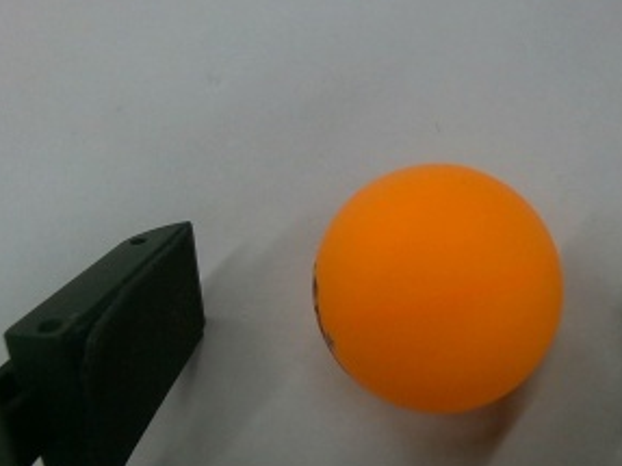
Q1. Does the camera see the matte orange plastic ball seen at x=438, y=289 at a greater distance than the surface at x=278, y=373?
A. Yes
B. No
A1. B

